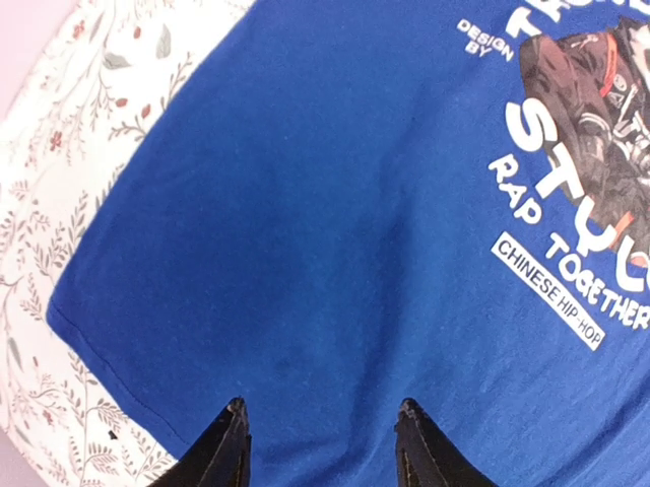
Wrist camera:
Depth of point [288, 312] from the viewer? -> 17.0 cm
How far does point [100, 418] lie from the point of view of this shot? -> 19.0 cm
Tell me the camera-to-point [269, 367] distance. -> 17.2 cm
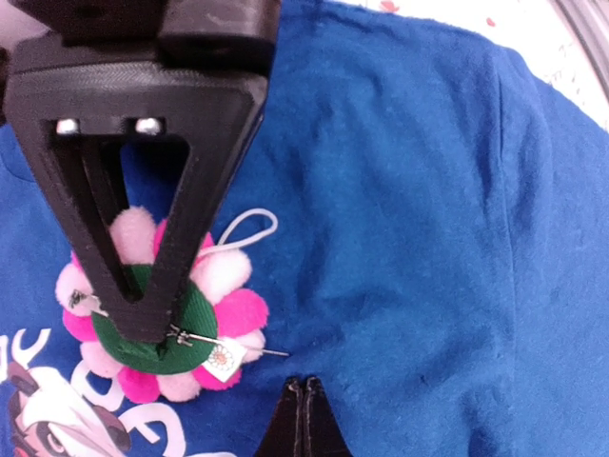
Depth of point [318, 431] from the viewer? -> 6.3 cm
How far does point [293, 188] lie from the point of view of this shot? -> 11.6 cm
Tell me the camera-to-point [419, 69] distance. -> 12.2 cm
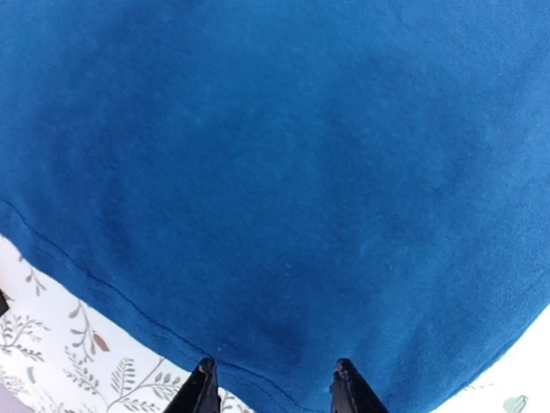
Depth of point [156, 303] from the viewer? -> 12.7 cm
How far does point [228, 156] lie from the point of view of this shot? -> 10.2 cm
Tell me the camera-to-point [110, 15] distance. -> 9.2 cm
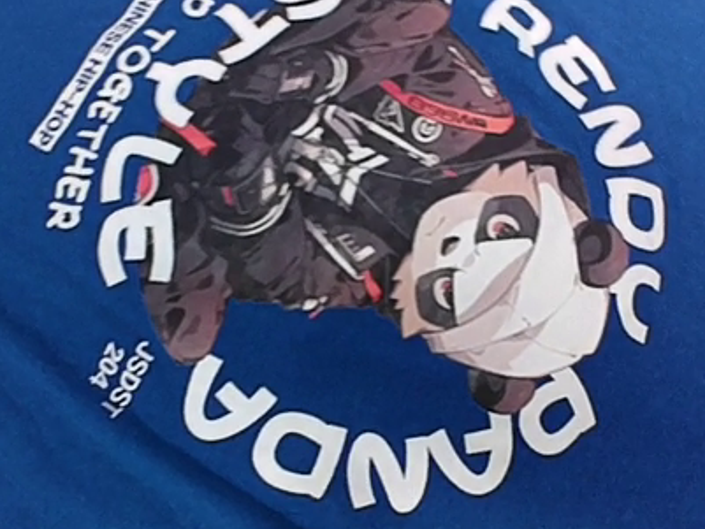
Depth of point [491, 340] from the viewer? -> 20.2 cm
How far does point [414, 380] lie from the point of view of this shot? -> 19.9 cm
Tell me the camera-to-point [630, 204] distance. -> 21.5 cm
